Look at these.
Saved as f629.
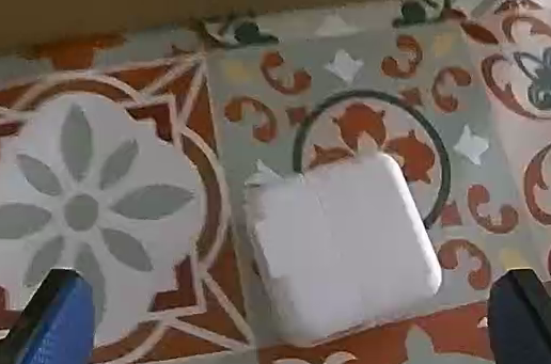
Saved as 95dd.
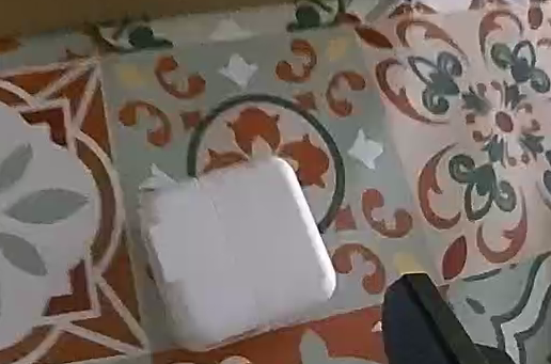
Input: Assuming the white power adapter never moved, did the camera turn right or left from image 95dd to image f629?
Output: left
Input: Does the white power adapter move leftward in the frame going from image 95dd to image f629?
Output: no
